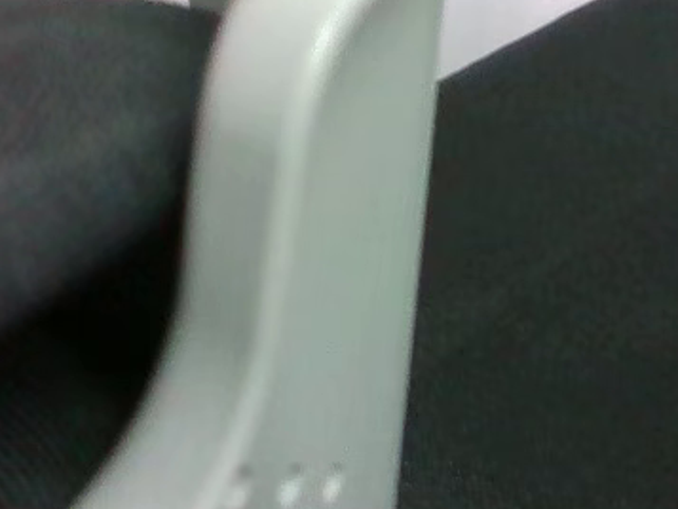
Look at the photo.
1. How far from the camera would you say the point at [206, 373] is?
100mm
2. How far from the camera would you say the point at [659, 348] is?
359mm
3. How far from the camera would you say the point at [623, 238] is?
403mm
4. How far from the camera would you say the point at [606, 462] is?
321mm
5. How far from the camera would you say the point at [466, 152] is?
442mm
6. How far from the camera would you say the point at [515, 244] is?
399mm
